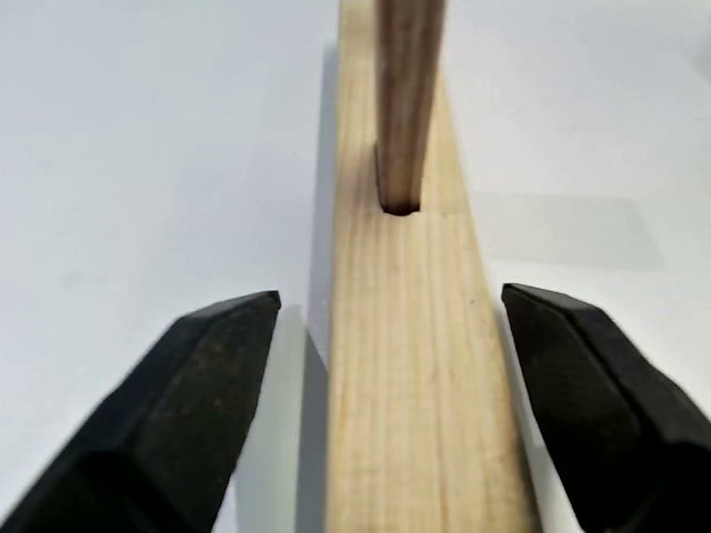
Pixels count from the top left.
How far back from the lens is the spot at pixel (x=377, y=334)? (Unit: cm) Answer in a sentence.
It's about 8 cm away.
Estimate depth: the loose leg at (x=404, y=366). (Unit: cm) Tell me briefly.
Maybe 7 cm.
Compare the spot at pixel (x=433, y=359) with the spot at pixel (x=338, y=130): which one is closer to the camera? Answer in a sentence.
The spot at pixel (x=433, y=359) is closest.
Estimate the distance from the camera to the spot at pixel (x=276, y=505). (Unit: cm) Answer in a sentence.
It's 8 cm away.
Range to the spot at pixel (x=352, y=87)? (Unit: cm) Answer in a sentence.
Its depth is about 11 cm.
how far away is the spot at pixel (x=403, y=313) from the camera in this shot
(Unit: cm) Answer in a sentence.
I'd say 8 cm.
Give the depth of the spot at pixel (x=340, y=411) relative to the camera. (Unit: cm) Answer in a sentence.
I'd say 7 cm.
